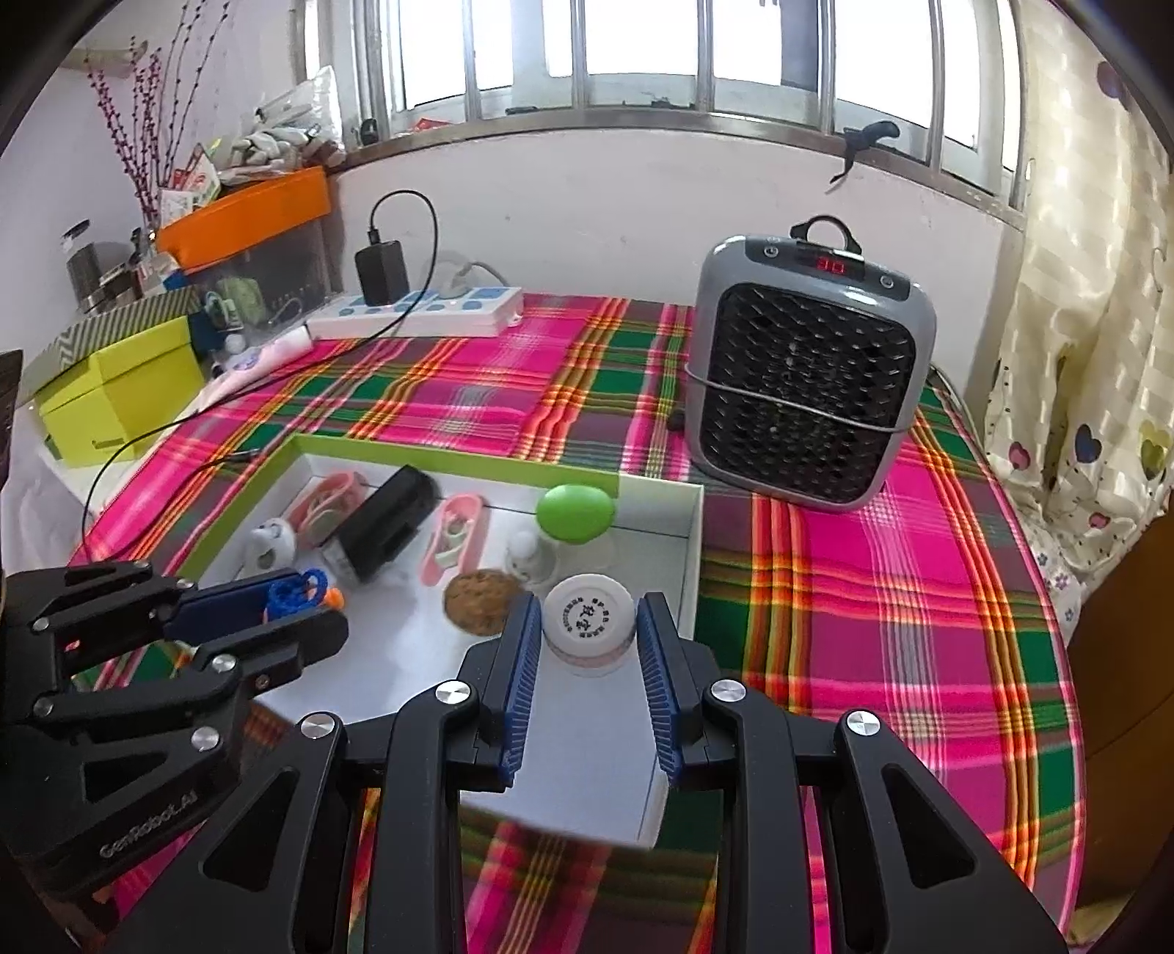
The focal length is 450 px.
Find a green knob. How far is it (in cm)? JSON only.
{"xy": [572, 511], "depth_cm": 18.8}
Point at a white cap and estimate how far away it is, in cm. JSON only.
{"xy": [588, 614], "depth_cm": 12.1}
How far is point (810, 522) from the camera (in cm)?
21.9
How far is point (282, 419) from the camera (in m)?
0.315
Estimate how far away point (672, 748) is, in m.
0.069
